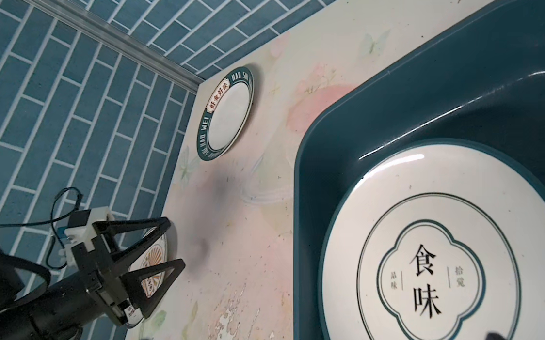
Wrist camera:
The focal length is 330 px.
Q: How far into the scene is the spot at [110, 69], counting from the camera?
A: ~78.2 cm
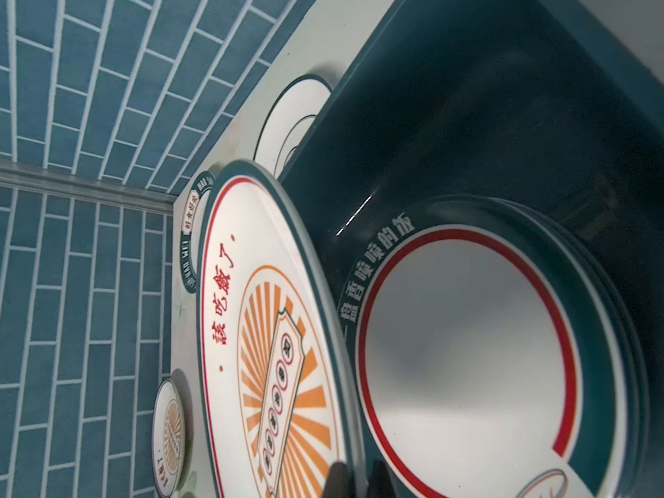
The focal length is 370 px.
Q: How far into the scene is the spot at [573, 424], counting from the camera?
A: ~14.1 cm
